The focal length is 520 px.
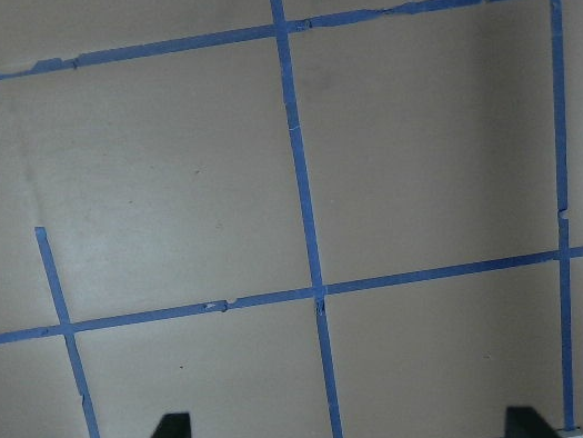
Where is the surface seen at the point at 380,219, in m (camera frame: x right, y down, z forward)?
(0.084, 0.001, 0.484)

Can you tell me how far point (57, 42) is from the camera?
45.3cm

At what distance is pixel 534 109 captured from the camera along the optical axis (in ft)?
1.52

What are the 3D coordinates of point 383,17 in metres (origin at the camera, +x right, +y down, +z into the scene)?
(0.079, -0.173, 0.448)

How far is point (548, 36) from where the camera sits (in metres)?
0.45

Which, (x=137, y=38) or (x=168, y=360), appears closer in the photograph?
(x=137, y=38)

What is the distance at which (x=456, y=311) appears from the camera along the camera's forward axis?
502mm

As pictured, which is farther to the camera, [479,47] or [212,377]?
[212,377]

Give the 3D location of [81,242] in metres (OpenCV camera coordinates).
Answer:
(-0.196, 0.022, 0.488)

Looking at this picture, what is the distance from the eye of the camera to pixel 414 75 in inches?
18.01

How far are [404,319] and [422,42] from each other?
258 millimetres

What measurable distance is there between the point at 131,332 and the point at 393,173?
0.967 ft

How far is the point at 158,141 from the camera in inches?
18.49

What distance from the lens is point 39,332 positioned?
0.51 meters

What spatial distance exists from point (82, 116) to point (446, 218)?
343 mm

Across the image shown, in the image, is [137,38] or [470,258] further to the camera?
[470,258]

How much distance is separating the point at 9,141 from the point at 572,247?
0.53 metres

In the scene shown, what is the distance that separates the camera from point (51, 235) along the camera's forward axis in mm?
487

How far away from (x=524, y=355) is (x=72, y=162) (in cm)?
47.3

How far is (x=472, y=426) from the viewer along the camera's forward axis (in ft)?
1.73

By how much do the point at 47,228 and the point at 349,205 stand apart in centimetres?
28.1
